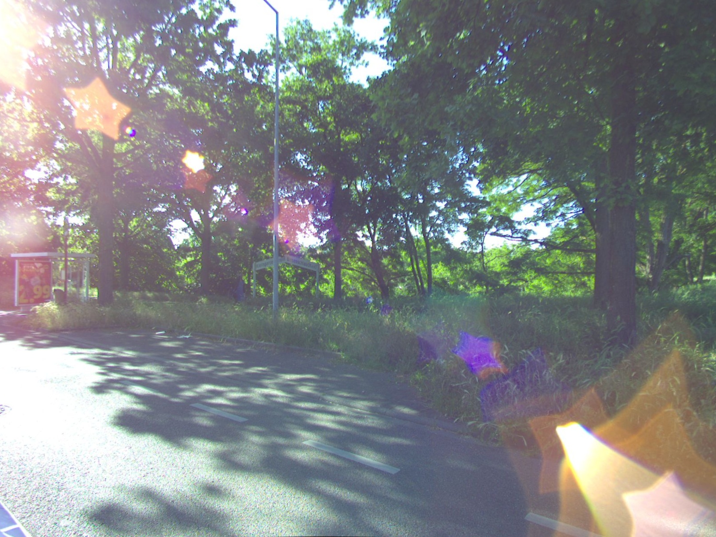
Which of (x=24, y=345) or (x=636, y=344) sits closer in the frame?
(x=636, y=344)

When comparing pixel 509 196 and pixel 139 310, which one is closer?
pixel 139 310

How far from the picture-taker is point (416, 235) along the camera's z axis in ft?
78.4

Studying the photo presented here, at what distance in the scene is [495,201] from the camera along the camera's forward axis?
25.7 m

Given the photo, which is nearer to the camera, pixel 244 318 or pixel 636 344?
pixel 636 344

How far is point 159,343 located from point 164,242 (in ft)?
83.3

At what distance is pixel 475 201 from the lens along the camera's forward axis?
936 inches

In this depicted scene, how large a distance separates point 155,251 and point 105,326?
21704 millimetres

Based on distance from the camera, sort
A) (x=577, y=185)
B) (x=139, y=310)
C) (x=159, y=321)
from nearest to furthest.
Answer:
(x=159, y=321)
(x=139, y=310)
(x=577, y=185)

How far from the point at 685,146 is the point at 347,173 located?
1140cm

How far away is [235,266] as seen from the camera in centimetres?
2701

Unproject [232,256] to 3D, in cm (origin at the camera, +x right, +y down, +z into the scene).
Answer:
(-761, -71, 2656)

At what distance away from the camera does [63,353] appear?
888 cm

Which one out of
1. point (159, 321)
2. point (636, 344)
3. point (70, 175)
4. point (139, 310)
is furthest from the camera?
point (70, 175)

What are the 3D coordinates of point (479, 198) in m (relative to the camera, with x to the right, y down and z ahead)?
(6.57, -3.70, 24.84)

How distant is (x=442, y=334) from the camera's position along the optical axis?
722cm

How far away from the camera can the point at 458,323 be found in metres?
7.04

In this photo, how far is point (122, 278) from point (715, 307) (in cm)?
3218

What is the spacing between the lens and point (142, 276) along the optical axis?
107ft

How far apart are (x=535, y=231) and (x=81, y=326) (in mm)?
23142

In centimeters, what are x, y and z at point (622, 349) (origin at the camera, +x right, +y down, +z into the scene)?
(300, 89, 531)

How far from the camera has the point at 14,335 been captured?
37.9ft

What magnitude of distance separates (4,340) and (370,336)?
9313 mm
